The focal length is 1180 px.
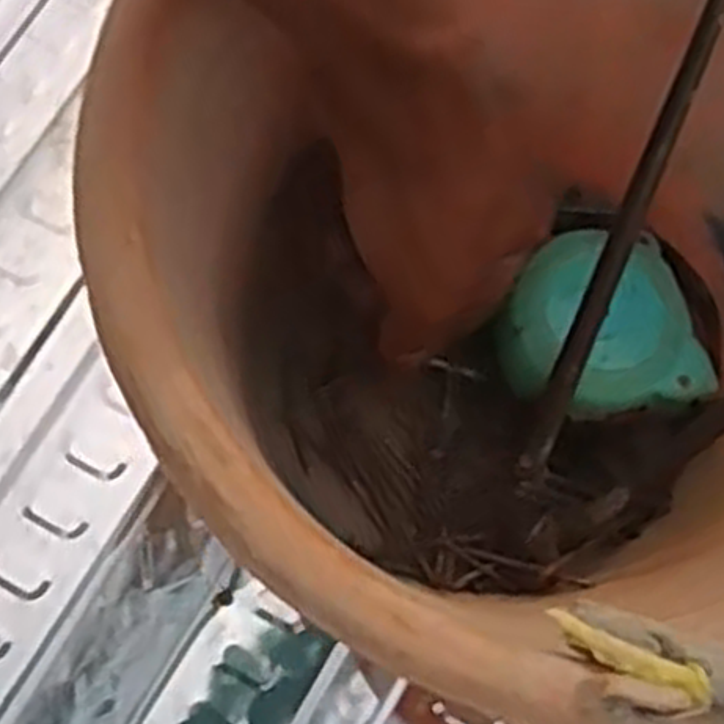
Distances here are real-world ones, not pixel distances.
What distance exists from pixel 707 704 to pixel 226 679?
26.4cm

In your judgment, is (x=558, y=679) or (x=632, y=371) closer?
(x=558, y=679)

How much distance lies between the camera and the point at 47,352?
479 mm

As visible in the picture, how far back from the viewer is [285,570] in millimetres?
263

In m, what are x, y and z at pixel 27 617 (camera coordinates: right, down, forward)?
(-0.125, 0.096, 0.443)

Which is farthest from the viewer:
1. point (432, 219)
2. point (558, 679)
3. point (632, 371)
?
point (632, 371)

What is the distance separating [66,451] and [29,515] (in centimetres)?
2.8

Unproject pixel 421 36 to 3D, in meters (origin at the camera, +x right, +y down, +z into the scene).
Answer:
(0.015, -0.079, 0.292)

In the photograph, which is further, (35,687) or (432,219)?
(35,687)

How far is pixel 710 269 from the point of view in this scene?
0.473 metres

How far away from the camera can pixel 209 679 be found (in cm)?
47.9

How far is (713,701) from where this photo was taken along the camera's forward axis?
0.848 feet

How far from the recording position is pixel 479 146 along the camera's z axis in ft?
1.090

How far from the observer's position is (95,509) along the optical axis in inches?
17.88

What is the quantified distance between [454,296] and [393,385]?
0.312 feet

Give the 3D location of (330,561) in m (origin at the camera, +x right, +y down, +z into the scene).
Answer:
(-0.007, 0.045, 0.264)

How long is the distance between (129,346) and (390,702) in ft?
0.813

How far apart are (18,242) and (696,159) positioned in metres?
0.274

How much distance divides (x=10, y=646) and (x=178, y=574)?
6.8 centimetres

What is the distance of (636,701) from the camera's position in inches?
10.09

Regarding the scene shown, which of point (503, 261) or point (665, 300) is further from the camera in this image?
point (665, 300)

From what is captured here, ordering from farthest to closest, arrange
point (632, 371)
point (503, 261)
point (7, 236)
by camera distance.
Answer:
point (7, 236) → point (632, 371) → point (503, 261)

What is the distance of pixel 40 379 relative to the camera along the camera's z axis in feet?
1.561
